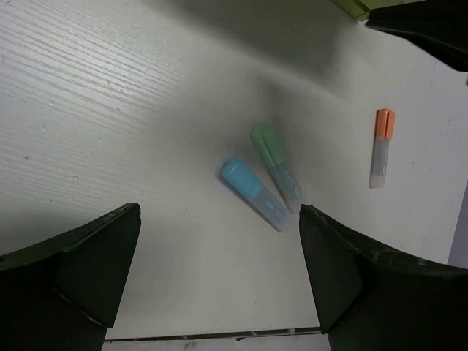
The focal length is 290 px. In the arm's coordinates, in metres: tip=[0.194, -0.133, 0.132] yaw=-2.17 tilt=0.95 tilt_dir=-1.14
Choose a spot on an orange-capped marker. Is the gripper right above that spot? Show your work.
Orange-capped marker: at (385, 116)
Going straight down, the gripper lands at: (142, 184)
Offset right in the image: about 0.351 m
Offset up in the image: about 0.076 m
Image right, in the arm's axes = (cos(yaw), sin(yaw)) = (cos(-2.17), sin(-2.17)) = (-0.564, -0.826)
Image up, in the arm's axes = (-sin(yaw), cos(yaw)) = (0.826, -0.564)
Move = offset right * image right + offset up * image up = 0.351 * (-0.564, -0.826) + 0.076 * (0.826, -0.564) = (-0.135, -0.333) m
New position = tip + move = (0.194, -0.133) + (-0.135, -0.333) = (0.059, -0.466) m
Length of the move = sqrt((-0.135)^2 + (-0.333)^2) = 0.359 m
Lined up (within 0.02 m)? 0.359 >= 0.02, so no
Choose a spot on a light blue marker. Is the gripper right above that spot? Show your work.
Light blue marker: at (236, 172)
Going straight down, the gripper lands at: (142, 184)
Offset right in the image: about 0.086 m
Offset up in the image: about 0.008 m
Image right, in the arm's axes = (cos(yaw), sin(yaw)) = (cos(-2.17), sin(-2.17)) = (-0.564, -0.826)
Image up, in the arm's axes = (-sin(yaw), cos(yaw)) = (0.826, -0.564)
Move = offset right * image right + offset up * image up = 0.086 * (-0.564, -0.826) + 0.008 * (0.826, -0.564) = (-0.042, -0.076) m
New position = tip + move = (0.194, -0.133) + (-0.042, -0.076) = (0.152, -0.209) m
Length of the move = sqrt((-0.042)^2 + (-0.076)^2) = 0.087 m
Lined up (within 0.02 m)? 0.087 >= 0.02, so no
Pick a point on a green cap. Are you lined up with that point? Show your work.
Green cap: at (268, 144)
Going straight down, the gripper lands at: (142, 184)
Offset right in the image: about 0.127 m
Offset up in the image: about 0.035 m
Image right, in the arm's axes = (cos(yaw), sin(yaw)) = (cos(-2.17), sin(-2.17)) = (-0.564, -0.826)
Image up, in the arm's axes = (-sin(yaw), cos(yaw)) = (0.826, -0.564)
Move = offset right * image right + offset up * image up = 0.127 * (-0.564, -0.826) + 0.035 * (0.826, -0.564) = (-0.043, -0.125) m
New position = tip + move = (0.194, -0.133) + (-0.043, -0.125) = (0.151, -0.258) m
Length of the move = sqrt((-0.043)^2 + (-0.125)^2) = 0.132 m
Lined up (within 0.02 m)? 0.132 >= 0.02, so no
